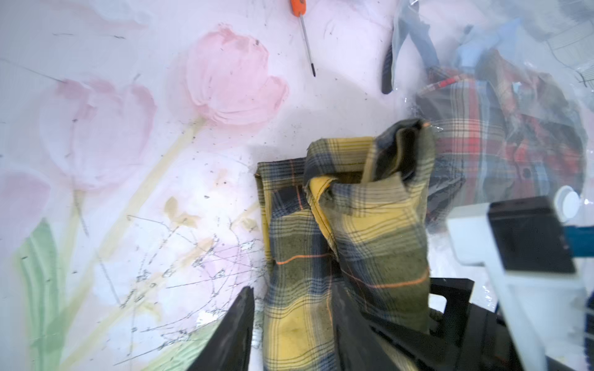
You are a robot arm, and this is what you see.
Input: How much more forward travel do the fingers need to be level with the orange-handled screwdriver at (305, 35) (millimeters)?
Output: approx. 255 mm
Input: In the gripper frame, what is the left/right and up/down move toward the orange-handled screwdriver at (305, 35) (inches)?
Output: right 0.6 in, up 4.8 in
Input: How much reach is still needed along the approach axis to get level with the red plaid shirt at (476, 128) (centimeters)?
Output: approx. 21.4 cm
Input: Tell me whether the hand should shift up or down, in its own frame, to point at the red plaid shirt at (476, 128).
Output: up
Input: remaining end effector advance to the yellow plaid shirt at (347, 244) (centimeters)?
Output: approx. 5.3 cm
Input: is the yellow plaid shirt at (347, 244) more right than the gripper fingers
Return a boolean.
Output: true
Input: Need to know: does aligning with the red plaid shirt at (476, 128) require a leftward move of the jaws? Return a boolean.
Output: false
